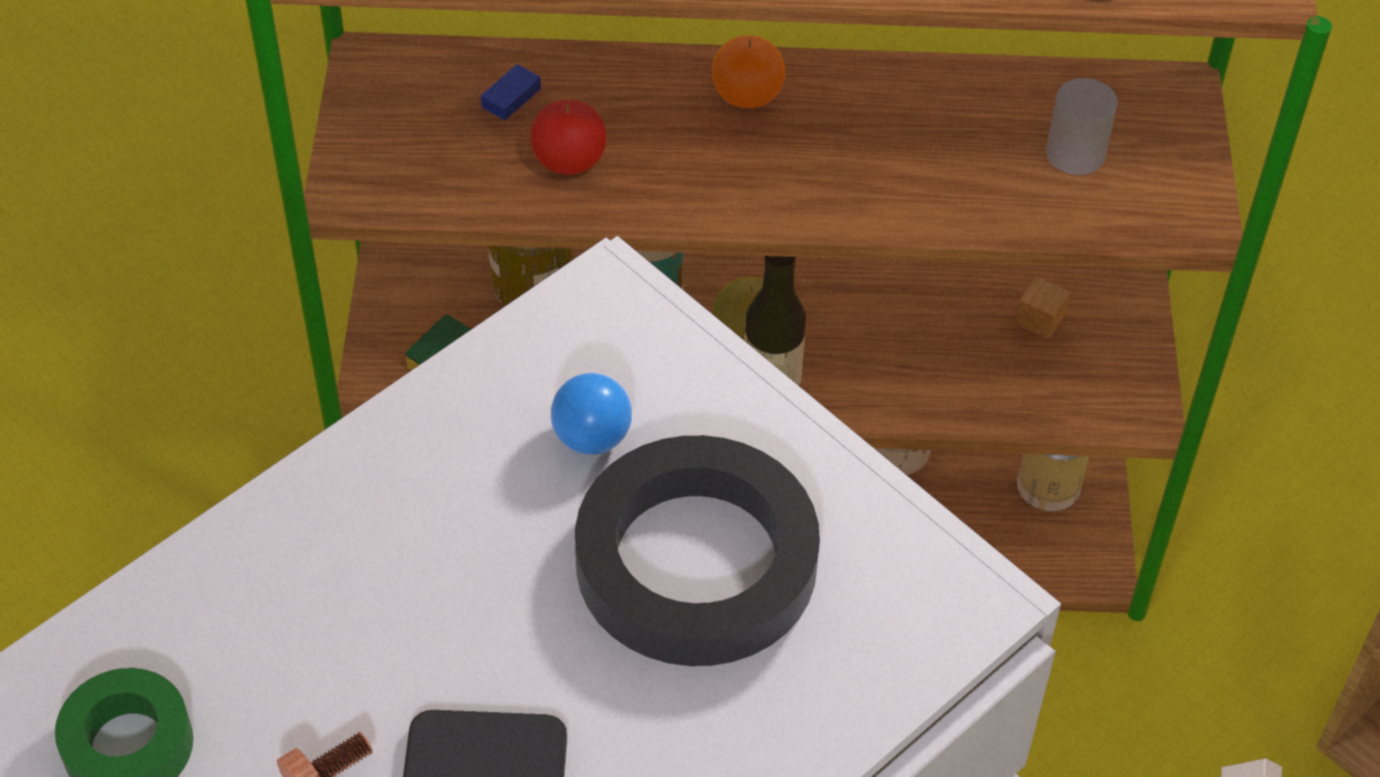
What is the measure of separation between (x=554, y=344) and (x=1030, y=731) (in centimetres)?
30.6

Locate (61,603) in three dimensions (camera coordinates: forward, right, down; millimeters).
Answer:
(2654, -710, 243)

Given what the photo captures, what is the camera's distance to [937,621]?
1096 millimetres

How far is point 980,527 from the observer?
2714mm

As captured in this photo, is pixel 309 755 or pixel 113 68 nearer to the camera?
pixel 309 755

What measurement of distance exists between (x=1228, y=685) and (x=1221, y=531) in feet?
0.680

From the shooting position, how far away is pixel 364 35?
2342 millimetres

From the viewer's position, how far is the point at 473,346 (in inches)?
46.91

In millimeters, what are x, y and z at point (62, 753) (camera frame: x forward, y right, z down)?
(1026, -274, 160)

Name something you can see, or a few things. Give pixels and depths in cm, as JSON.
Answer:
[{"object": "bolt", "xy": [326, 761], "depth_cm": 102.5}, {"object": "ball", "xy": [590, 413], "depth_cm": 112.2}]

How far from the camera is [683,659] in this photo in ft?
3.526

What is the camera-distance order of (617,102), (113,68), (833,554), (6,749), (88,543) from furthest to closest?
(113,68) > (88,543) > (617,102) > (833,554) > (6,749)

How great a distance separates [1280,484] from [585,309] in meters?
1.750

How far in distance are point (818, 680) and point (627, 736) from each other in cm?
9.2

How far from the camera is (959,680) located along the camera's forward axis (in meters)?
1.077

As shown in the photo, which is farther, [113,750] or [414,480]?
[414,480]

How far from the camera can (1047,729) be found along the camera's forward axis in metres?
2.574

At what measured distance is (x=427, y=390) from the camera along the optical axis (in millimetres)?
1174
